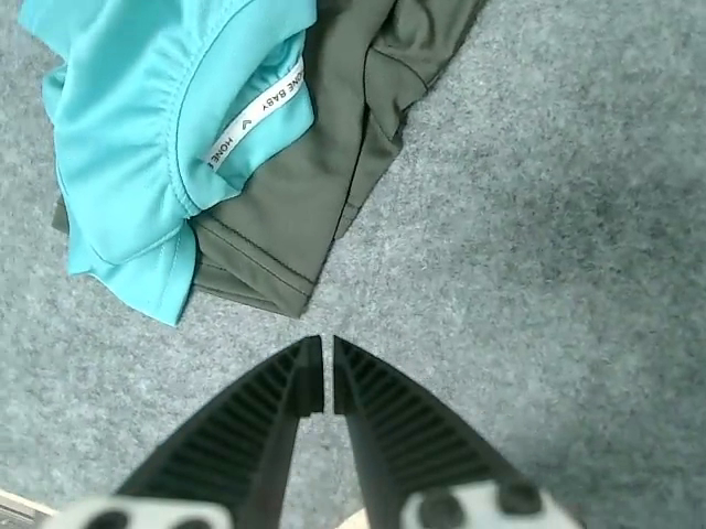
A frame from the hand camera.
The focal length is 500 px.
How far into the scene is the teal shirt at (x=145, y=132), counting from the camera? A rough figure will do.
approx. 21 cm
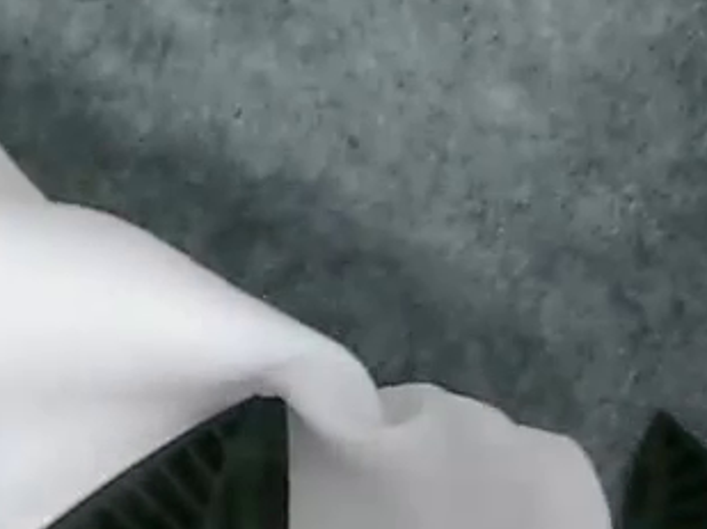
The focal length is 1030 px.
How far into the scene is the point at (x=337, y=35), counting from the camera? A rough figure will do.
approx. 14 cm
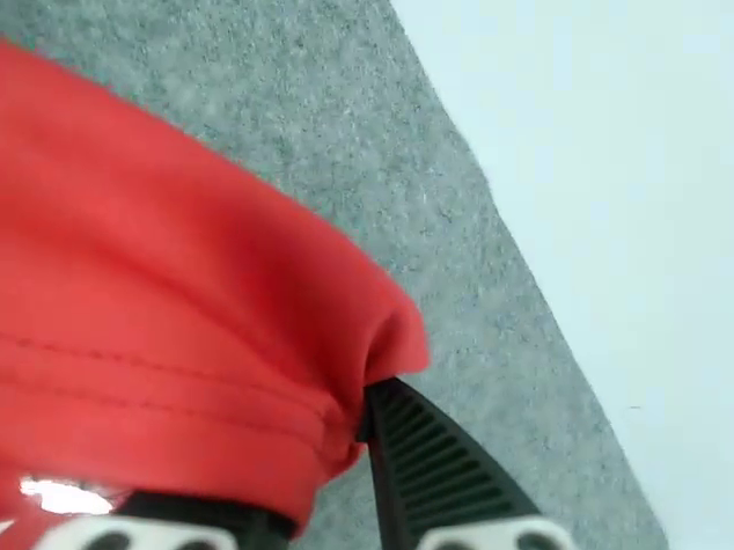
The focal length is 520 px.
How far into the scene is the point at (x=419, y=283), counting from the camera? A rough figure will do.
approx. 25 cm
